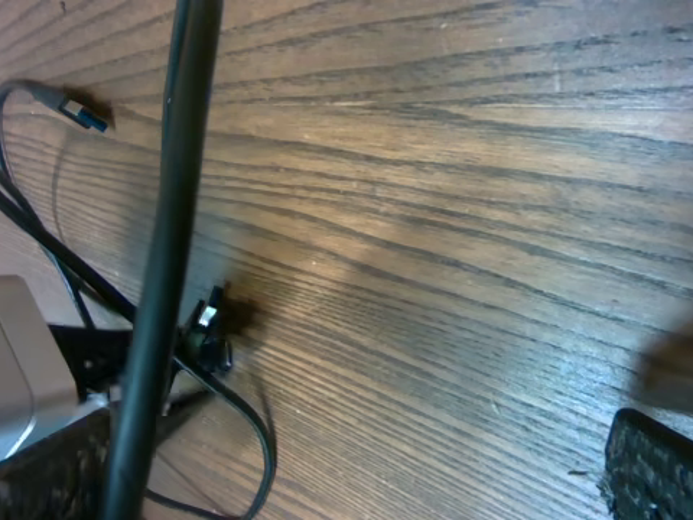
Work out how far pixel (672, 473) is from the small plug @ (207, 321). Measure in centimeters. 15.6 centimeters
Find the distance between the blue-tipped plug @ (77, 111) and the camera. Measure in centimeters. 18.7 centimeters
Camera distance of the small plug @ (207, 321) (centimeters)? 18.5 centimeters
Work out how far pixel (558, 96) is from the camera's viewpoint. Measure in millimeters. 85 millimeters
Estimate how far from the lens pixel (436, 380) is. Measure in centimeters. 13.3 centimeters
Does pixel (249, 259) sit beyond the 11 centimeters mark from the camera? yes
